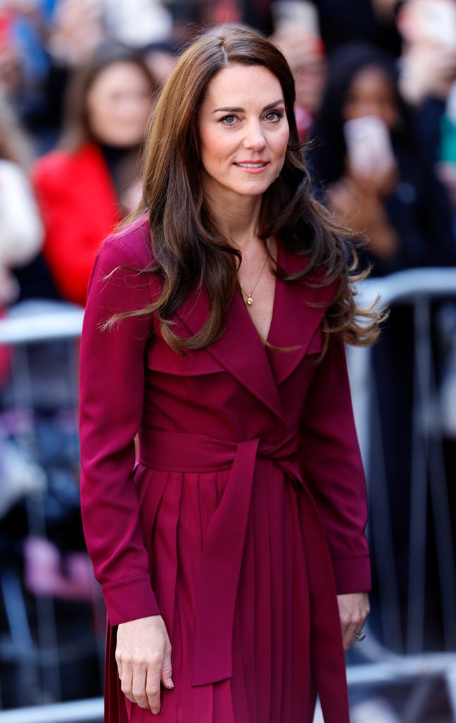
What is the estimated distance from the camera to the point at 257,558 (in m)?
4.73

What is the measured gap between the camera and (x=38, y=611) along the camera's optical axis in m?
9.48

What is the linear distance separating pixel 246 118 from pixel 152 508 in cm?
85

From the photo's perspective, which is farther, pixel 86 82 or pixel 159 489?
pixel 86 82

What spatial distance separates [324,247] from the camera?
504 centimetres

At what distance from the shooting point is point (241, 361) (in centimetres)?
461

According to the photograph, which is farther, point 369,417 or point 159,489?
point 369,417

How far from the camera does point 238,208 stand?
4.81m

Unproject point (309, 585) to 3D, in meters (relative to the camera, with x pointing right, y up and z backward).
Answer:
(0.18, -0.50, -4.93)

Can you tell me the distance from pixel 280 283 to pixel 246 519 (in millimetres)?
596

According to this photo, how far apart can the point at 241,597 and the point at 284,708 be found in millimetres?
296

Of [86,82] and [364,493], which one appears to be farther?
[86,82]

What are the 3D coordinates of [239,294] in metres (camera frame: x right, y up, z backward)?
(0.03, 0.15, -4.75)

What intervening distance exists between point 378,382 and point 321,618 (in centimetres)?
458

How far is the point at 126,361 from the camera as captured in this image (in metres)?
4.51

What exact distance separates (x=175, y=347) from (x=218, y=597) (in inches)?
21.2

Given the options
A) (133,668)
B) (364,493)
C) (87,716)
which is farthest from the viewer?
(87,716)

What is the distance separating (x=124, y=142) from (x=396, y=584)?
2.29 m

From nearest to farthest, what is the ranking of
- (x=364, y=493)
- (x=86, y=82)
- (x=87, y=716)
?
(x=364, y=493)
(x=87, y=716)
(x=86, y=82)

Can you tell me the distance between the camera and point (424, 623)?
9516mm

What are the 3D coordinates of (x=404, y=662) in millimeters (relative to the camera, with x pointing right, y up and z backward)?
(679, -1161, -8508)

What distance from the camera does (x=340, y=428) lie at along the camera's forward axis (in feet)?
17.1

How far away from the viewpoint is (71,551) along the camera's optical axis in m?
8.92
